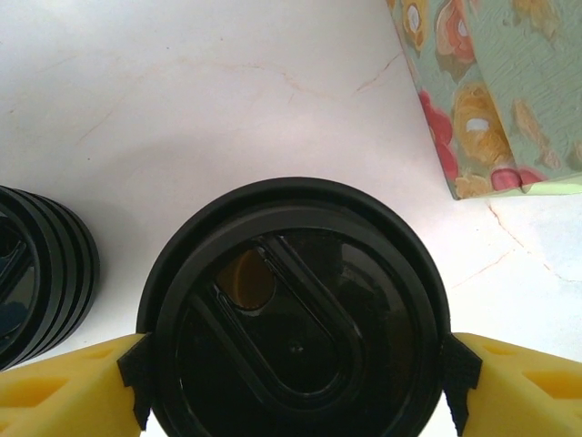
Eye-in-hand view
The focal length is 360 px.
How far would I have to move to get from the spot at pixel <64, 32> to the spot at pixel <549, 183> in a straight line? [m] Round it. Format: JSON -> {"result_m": 0.27}
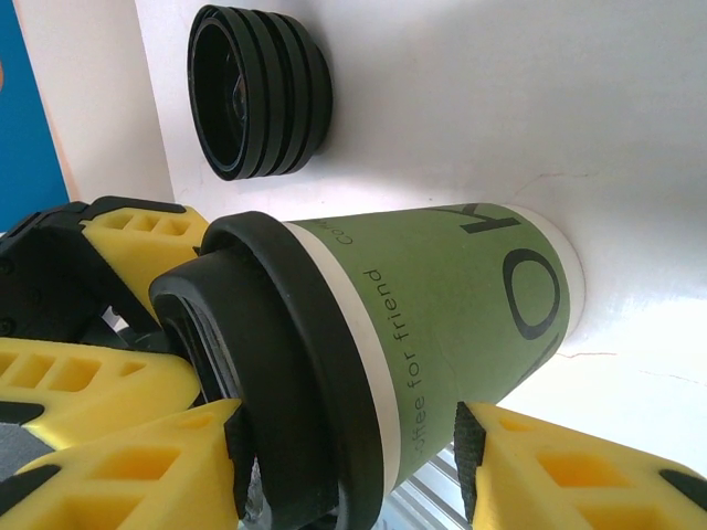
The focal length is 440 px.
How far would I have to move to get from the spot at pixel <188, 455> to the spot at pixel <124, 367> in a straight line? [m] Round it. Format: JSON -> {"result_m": 0.07}
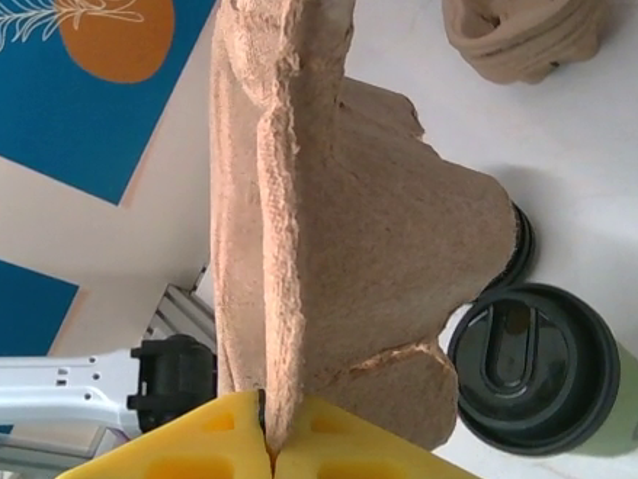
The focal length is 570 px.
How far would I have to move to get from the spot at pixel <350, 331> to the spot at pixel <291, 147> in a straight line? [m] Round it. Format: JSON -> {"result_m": 0.04}
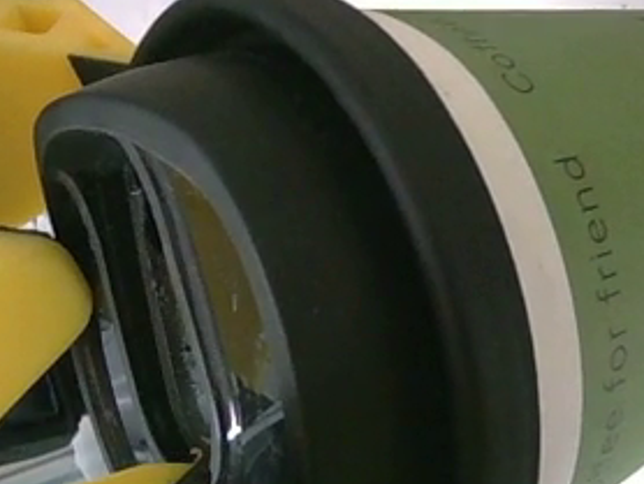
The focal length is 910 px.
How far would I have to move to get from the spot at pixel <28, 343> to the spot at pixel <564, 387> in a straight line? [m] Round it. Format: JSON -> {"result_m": 0.08}
